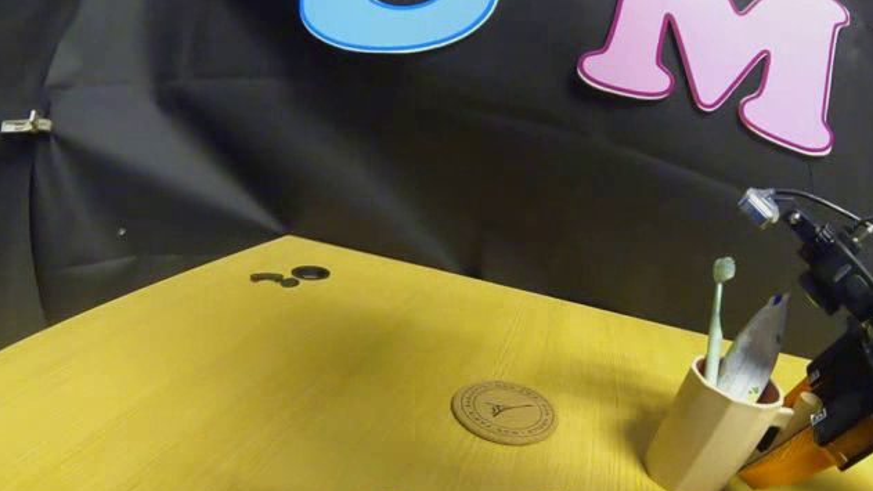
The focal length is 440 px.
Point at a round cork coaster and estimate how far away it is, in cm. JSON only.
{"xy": [502, 410], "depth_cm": 36.7}
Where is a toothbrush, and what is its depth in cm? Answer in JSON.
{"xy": [711, 371], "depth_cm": 29.9}
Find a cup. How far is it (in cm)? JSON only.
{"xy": [711, 430], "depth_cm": 27.3}
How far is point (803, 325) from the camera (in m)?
0.56
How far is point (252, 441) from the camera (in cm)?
26.5
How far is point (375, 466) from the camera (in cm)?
27.5
